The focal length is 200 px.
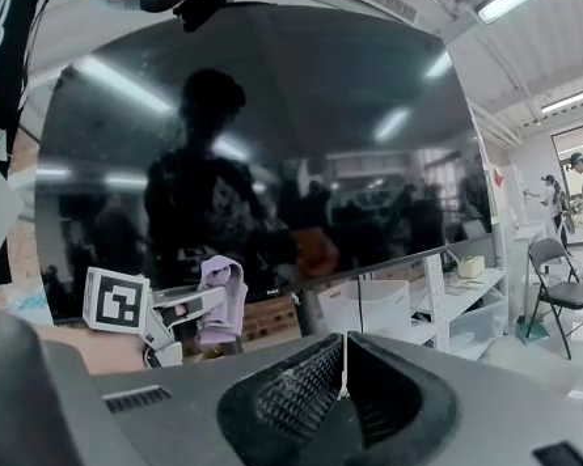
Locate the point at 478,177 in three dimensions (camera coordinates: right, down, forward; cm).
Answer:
(52.9, -17.1, 39.4)

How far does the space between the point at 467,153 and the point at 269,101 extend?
54.0cm

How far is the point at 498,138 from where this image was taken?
2388mm

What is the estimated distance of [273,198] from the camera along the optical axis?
1.226 feet

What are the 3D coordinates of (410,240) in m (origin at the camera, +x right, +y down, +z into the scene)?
(0.262, 0.016, 0.383)

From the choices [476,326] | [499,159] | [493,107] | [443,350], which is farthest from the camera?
[499,159]

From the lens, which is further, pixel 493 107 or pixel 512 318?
pixel 493 107

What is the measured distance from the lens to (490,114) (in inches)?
76.90

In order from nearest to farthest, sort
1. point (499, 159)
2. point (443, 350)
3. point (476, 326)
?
1. point (443, 350)
2. point (476, 326)
3. point (499, 159)

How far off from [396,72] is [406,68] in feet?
0.16

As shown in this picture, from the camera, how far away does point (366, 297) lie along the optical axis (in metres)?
0.93

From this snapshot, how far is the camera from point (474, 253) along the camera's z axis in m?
1.30

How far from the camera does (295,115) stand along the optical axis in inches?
14.75

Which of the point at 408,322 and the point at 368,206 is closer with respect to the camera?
the point at 368,206

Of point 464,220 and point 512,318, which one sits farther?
point 512,318

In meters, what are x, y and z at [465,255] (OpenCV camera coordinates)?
(1.629, 0.223, 1.392)

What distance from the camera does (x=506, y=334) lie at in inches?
36.82

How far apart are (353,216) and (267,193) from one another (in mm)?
172

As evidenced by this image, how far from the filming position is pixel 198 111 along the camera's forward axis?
1.200ft

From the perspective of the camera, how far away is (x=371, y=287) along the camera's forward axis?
3.006ft

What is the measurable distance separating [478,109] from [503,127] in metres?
1.18

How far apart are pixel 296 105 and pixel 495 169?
2.09m

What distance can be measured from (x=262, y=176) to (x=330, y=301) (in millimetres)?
663
